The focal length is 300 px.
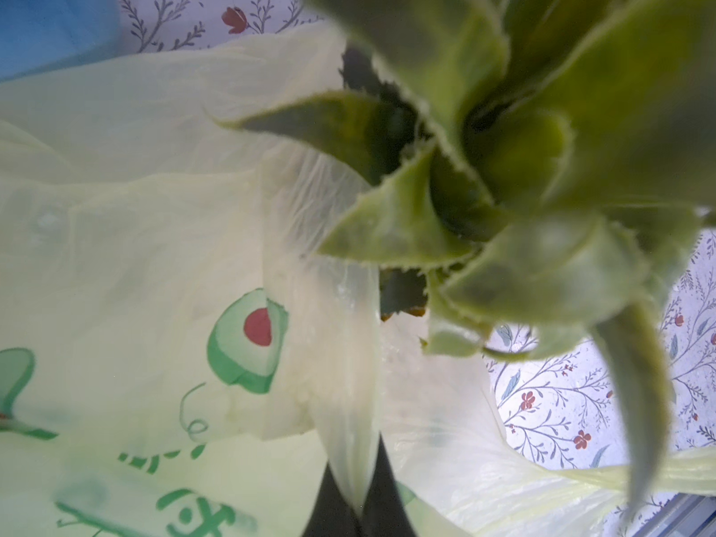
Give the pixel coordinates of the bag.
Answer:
[143, 232]

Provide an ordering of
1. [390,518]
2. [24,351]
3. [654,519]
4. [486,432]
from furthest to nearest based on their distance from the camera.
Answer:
[654,519] → [486,432] → [24,351] → [390,518]

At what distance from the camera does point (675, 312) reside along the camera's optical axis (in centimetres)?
28.5

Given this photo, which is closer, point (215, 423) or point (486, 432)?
point (215, 423)

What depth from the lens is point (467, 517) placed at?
0.24 meters

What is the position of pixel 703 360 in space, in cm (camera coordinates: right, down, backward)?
(35.1, 8.7, -29.6)

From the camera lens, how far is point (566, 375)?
10.24 inches

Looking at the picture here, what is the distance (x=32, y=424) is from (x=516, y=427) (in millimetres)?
331

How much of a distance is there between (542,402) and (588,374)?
2.04 inches

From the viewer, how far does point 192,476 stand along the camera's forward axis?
18.7cm

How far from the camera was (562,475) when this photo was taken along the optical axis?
263 mm

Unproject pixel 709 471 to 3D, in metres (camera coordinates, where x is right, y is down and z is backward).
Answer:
(0.367, 0.197, -0.304)

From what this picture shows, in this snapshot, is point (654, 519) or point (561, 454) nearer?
point (561, 454)

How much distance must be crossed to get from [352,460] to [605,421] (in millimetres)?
316

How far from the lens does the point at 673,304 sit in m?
0.28

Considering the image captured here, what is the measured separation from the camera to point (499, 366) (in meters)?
0.24

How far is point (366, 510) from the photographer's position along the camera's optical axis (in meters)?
0.06
